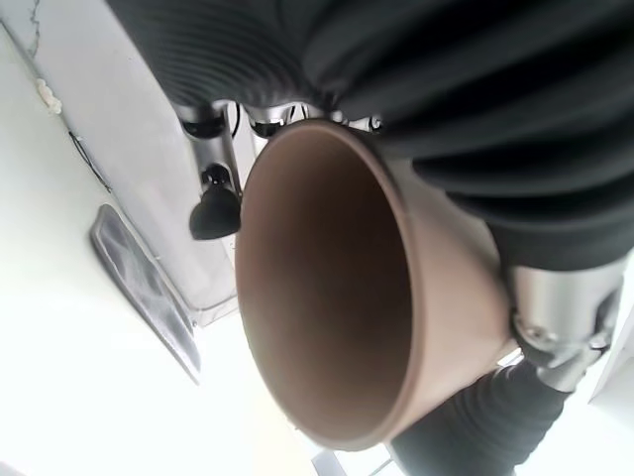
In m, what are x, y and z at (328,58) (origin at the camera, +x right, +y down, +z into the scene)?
(0.001, -0.038, 0.061)

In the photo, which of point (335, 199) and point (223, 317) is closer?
point (335, 199)

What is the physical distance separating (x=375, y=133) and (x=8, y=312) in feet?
0.74

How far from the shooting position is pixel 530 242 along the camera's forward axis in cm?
7.5

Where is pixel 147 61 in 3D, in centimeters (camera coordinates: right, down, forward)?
(-4.6, -5.0, 8.1)

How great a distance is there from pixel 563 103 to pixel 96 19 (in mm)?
702

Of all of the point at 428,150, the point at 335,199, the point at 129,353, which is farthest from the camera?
the point at 129,353

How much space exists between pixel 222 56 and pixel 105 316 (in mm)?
307

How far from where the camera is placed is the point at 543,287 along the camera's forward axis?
0.09 metres

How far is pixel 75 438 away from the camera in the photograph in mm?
174

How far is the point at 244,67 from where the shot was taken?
0.08 metres

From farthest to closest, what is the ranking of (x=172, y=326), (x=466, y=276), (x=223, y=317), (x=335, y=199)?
1. (x=223, y=317)
2. (x=172, y=326)
3. (x=335, y=199)
4. (x=466, y=276)

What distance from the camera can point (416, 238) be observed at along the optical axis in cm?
7.8

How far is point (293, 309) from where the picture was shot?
149 millimetres

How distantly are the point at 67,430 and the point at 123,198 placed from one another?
548mm

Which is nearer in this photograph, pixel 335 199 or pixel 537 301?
pixel 537 301

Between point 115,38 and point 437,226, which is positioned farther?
point 115,38

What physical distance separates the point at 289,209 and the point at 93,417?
0.636 ft

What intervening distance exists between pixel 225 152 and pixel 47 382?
174 mm

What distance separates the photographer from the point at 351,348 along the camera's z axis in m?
0.14

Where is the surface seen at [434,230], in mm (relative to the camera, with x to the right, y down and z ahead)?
(29, -6, 80)

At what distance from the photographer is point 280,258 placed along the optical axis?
150mm

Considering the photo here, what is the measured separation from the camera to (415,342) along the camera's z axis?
0.270 ft
